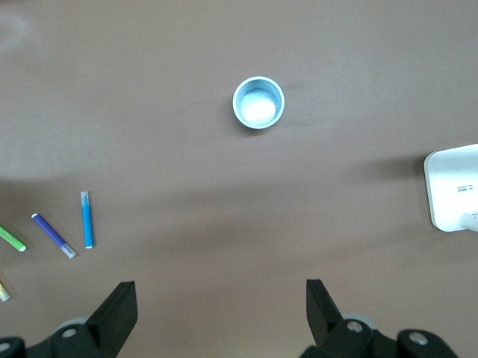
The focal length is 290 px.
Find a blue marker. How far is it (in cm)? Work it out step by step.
Location: (85, 198)
Endpoints: (85, 191), (89, 247)
Apparent size = sqrt((89 - 85)**2 + (247 - 191)**2) = 56 px
True size ~ 13.0 cm
Distance from the camera = focal length * true size / apparent size = 290 * 13.0 / 56 = 67.3 cm
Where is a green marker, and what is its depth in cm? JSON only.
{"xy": [10, 239], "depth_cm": 66.7}
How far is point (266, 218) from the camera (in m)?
0.629
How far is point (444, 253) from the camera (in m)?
0.611
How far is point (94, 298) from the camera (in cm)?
68.7
